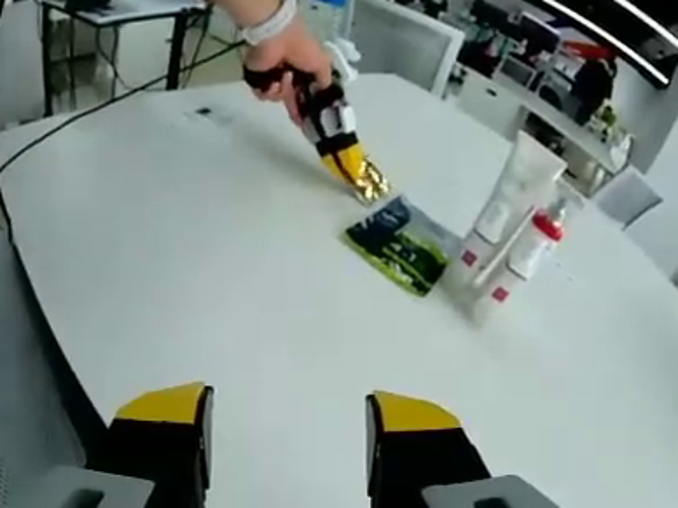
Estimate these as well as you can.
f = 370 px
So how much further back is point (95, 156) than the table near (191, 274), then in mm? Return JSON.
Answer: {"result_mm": 60}
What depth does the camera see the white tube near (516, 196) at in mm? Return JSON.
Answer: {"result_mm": 346}
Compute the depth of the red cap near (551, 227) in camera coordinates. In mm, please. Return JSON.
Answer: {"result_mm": 329}
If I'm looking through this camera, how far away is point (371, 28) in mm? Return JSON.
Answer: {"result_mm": 1117}
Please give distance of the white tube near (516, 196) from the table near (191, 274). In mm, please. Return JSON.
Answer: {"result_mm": 323}
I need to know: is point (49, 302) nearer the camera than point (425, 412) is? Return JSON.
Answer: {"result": false}
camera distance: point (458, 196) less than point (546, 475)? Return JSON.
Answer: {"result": false}
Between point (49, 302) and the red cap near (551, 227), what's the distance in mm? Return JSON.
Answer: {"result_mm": 459}
